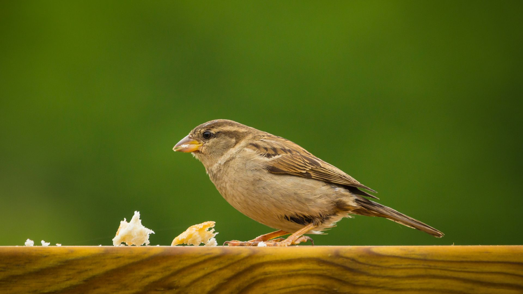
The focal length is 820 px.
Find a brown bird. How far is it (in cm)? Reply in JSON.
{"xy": [282, 184], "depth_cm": 39.4}
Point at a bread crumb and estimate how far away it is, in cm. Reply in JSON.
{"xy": [197, 235], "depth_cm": 35.2}
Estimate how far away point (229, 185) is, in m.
0.396
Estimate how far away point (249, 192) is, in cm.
38.9
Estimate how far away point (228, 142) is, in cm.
43.6
